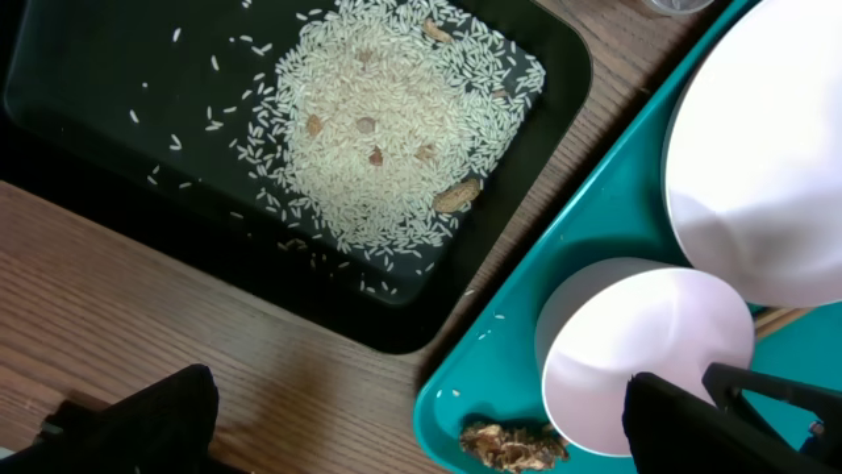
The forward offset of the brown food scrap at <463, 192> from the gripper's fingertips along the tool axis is 157 millimetres.
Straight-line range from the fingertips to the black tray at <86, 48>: 246 millimetres.
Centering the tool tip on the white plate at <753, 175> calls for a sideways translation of 194 millimetres right.
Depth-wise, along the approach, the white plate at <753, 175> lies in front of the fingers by 168 millimetres.
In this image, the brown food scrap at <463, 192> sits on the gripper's right.
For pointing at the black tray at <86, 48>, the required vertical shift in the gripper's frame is up.
